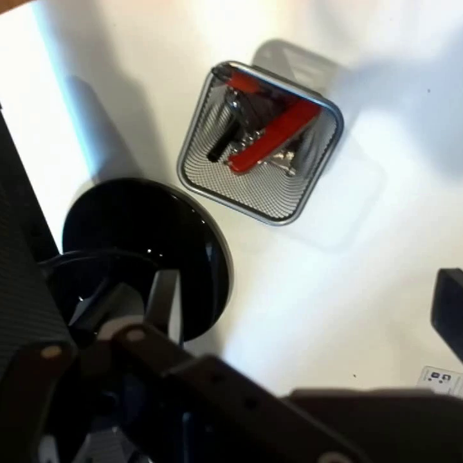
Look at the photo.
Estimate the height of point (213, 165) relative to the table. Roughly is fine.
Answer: 5cm
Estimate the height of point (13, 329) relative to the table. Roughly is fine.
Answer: 22cm
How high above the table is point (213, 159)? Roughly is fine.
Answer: 6cm
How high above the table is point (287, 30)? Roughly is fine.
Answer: 0cm
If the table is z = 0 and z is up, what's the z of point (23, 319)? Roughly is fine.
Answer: 21cm
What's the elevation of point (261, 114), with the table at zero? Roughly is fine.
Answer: 5cm
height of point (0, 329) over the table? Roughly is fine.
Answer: 23cm
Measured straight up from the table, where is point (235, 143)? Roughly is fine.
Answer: 5cm
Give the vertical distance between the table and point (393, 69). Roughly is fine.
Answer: 0cm
